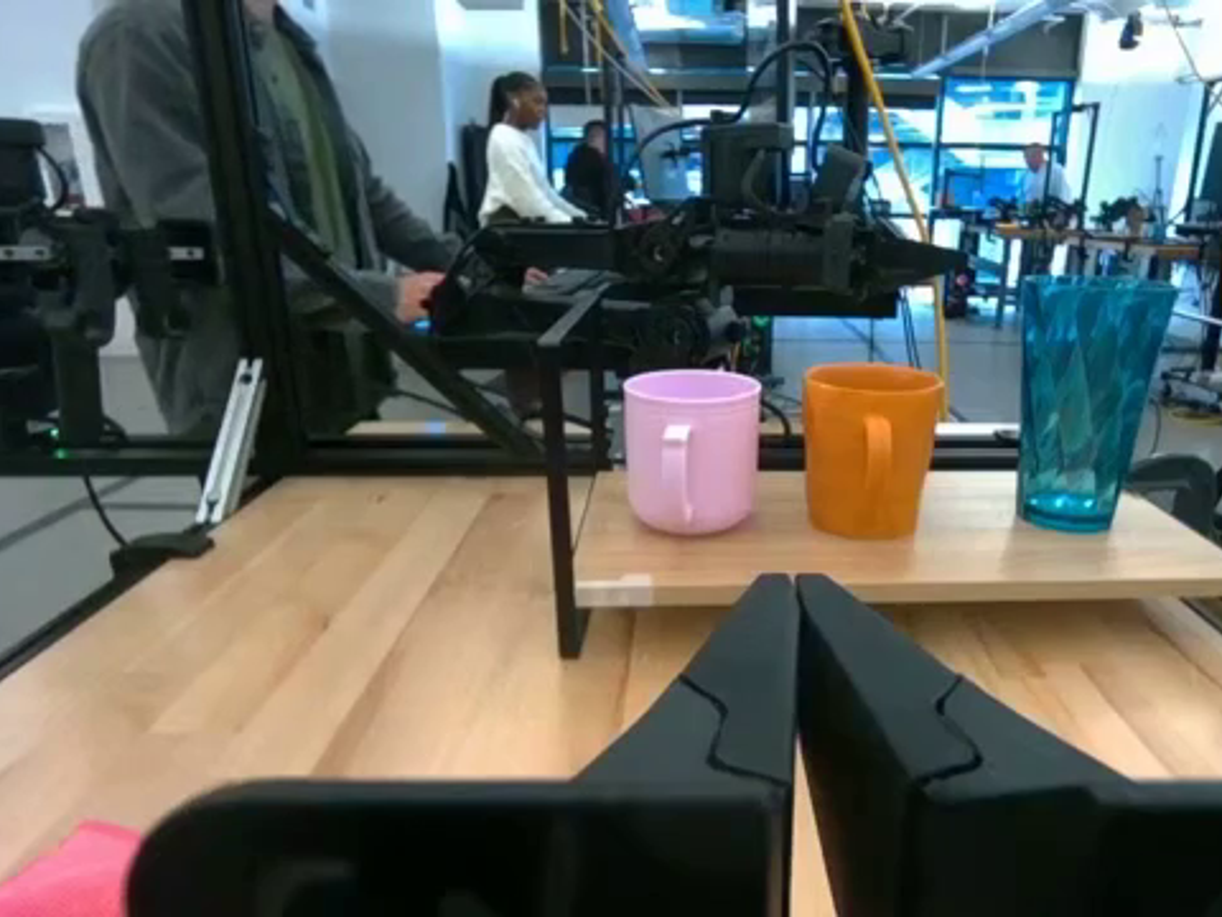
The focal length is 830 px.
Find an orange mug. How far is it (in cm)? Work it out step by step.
Location: (874, 406)
Edge pixels: (805, 452), (930, 452)
Apparent size = 930 − 805 = 125 px
Real size ≈ 7.7 cm
Depth = focal length × real size ÷ apparent size = 830 × 7.7 ÷ 125 = 51.1 cm
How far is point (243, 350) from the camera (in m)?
0.71
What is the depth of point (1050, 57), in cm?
484.6
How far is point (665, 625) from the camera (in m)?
0.51
